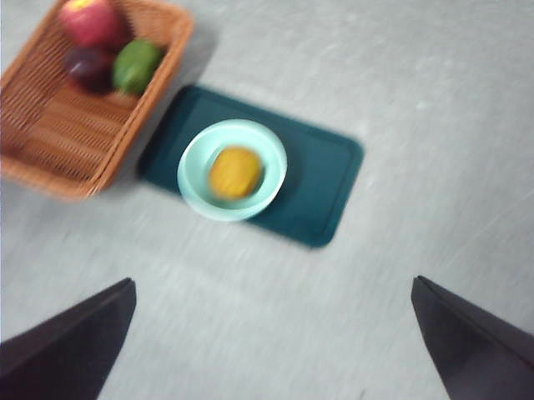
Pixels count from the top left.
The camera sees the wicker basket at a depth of 50.9cm.
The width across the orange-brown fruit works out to 5.8cm.
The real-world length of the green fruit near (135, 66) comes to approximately 7.4cm.
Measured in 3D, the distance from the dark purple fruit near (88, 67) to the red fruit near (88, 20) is 6.6cm.
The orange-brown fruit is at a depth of 44.0cm.
